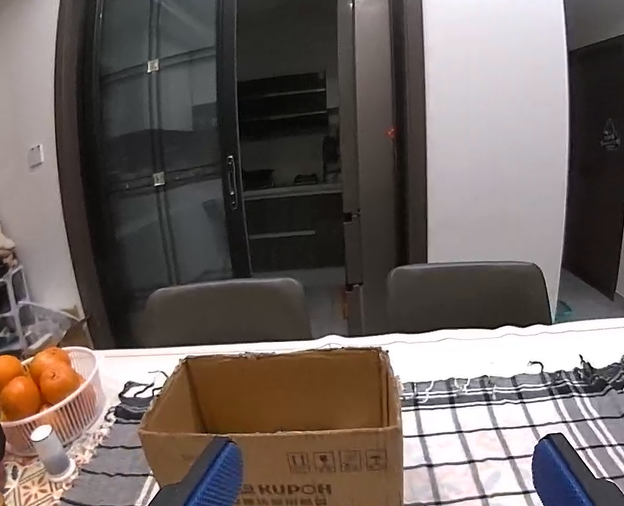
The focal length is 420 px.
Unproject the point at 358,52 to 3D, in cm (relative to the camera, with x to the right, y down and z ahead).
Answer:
(16.1, -87.4, 164.7)

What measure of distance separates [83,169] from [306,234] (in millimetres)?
2179

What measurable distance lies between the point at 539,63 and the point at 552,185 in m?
0.517

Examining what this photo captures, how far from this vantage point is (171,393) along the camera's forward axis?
1.318 ft

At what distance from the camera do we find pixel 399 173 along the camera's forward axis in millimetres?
1642

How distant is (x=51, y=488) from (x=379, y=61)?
1777 mm

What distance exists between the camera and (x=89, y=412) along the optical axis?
0.577 metres

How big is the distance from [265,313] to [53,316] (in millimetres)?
1375

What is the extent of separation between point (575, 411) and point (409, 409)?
24.8cm

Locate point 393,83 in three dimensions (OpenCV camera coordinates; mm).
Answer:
(311, -723, 1636)

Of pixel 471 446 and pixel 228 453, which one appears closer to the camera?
pixel 228 453

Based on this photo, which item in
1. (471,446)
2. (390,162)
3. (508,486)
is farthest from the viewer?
(390,162)

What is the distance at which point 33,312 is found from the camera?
5.388 feet

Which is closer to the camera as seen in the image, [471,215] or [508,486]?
[508,486]

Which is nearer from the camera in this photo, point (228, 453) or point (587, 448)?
point (228, 453)

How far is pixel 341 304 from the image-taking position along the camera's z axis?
2.914 meters

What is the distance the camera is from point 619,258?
8.186 feet

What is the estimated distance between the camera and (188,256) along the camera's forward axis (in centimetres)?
179.0

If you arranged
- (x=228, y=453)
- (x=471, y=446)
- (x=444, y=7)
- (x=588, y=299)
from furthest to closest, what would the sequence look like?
(x=588, y=299) → (x=444, y=7) → (x=471, y=446) → (x=228, y=453)

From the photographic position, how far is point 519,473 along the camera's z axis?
387 millimetres

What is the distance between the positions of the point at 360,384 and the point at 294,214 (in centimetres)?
319.8

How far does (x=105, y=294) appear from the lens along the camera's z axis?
186.3 cm

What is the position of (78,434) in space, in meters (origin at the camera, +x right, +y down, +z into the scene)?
(-0.389, 0.262, 0.548)
